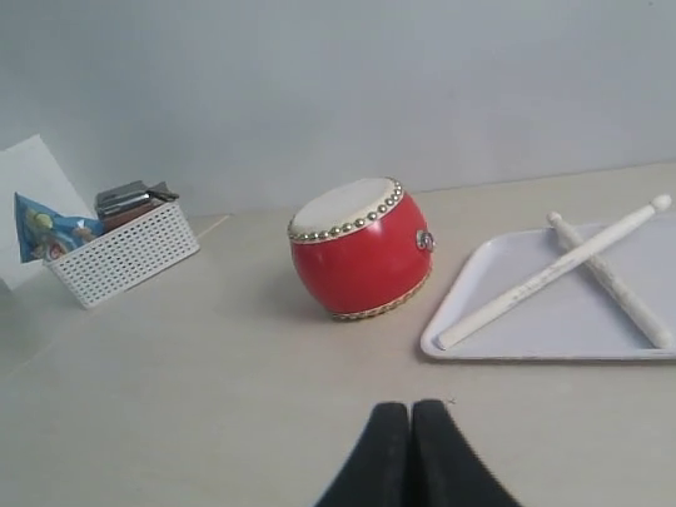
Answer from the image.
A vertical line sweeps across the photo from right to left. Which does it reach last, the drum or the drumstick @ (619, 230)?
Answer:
The drum.
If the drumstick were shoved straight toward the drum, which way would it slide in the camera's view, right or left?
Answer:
Left.
